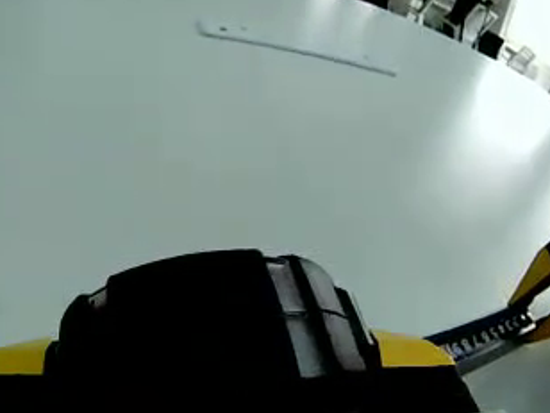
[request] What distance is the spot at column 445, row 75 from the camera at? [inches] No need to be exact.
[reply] 26 inches
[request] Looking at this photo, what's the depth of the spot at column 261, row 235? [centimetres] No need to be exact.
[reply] 21 centimetres
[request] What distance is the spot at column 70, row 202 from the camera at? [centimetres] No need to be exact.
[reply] 17 centimetres
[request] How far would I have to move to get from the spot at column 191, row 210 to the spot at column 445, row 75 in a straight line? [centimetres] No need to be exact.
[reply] 65 centimetres
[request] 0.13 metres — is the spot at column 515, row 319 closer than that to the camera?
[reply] nope
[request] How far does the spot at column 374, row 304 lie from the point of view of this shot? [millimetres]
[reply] 198 millimetres
